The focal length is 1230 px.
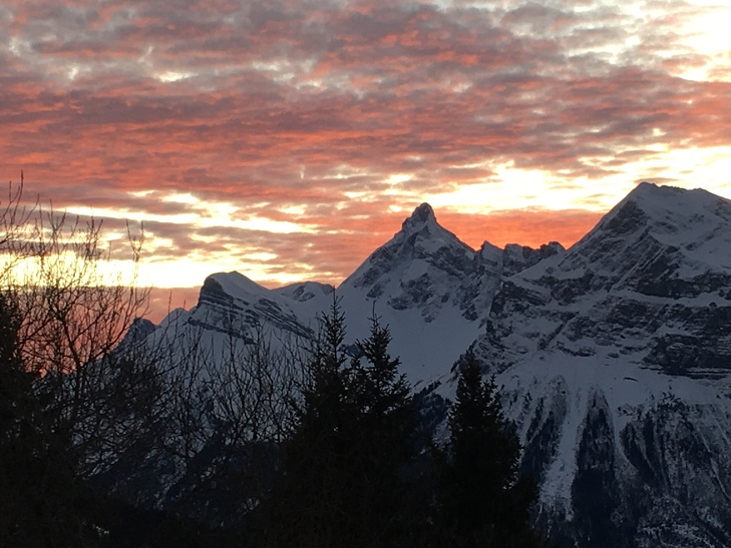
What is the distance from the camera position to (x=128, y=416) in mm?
28083

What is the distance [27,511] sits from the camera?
24177mm

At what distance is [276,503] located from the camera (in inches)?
1111

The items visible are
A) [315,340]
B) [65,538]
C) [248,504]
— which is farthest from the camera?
[315,340]

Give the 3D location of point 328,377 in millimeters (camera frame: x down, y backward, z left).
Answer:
(2742, -32739, 975)

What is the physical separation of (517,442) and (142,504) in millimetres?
11322

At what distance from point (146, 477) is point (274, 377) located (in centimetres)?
1638

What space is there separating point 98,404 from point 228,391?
7572mm

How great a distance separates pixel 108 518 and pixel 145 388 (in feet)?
11.6

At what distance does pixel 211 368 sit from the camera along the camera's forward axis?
3697cm

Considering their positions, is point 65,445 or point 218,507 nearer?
point 65,445

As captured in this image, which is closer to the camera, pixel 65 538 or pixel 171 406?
pixel 65 538

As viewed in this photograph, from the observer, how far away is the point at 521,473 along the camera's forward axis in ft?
122

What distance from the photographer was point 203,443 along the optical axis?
34.6m

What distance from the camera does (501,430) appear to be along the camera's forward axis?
35.4 m

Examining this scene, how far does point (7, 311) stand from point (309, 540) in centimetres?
805

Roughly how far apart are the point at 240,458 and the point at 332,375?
3.76 metres

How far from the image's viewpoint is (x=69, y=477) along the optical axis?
2465cm

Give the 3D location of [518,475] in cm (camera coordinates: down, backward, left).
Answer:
(604, -3654, -459)

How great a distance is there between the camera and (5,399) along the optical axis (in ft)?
82.5

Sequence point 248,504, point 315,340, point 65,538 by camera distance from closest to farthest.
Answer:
point 65,538, point 248,504, point 315,340

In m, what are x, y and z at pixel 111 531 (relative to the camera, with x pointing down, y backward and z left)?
(5.22, -25.35, 5.11)
